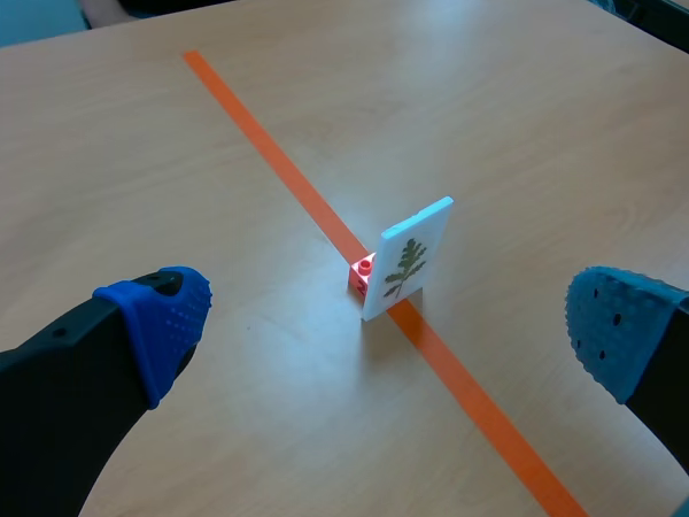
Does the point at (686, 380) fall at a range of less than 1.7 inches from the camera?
Nope
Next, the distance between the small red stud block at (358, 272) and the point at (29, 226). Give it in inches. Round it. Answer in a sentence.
Going straight from the small red stud block at (358, 272) to the point at (29, 226) covers 10 inches.
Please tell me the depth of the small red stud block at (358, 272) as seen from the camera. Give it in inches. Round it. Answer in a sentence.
From where the picture was taken, the small red stud block at (358, 272) is about 13 inches away.
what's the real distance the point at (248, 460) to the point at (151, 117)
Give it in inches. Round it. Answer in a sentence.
The actual distance between the point at (248, 460) and the point at (151, 117) is close to 13 inches.
